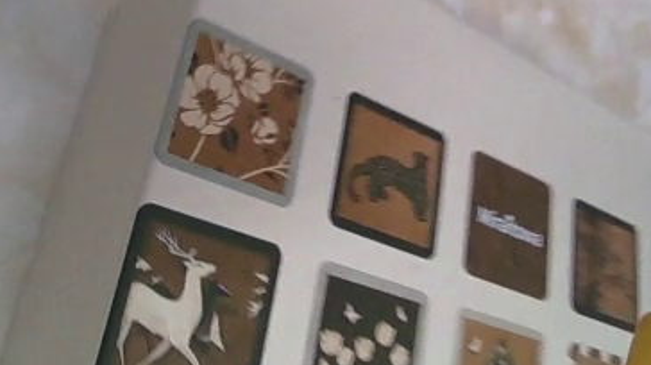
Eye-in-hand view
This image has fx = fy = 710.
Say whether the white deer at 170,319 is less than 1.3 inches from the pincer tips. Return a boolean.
False
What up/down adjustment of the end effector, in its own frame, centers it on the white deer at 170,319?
Down 1.7 inches
